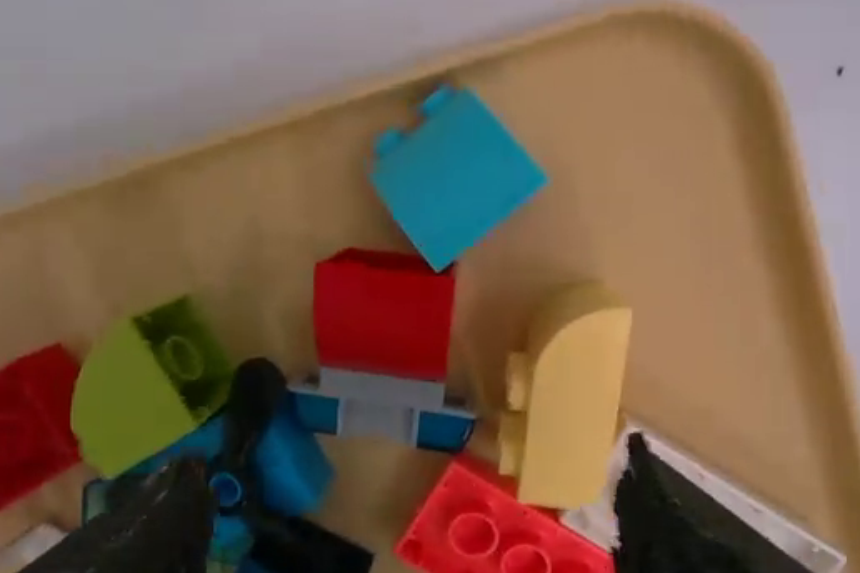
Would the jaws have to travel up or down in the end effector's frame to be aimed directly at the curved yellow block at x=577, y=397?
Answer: Down.
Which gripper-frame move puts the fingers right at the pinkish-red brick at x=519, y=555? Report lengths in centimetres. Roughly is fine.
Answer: Right 3 centimetres, down 8 centimetres, forward 5 centimetres.
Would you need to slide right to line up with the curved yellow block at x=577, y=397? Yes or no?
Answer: Yes.
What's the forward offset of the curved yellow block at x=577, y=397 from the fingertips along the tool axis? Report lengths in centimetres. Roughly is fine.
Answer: 5 centimetres.
